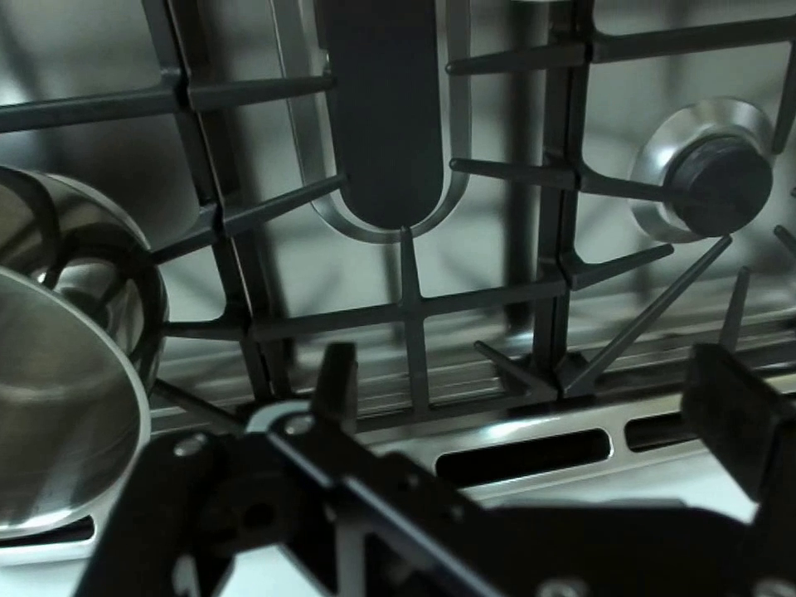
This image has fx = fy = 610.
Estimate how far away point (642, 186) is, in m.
0.404
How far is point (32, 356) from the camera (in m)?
0.366
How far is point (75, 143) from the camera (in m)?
0.343
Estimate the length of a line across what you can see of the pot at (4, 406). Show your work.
True size: about 18.4 cm
Opposite edges: (16, 170), (16, 536)
Apparent size = 536 - 170 = 366 px
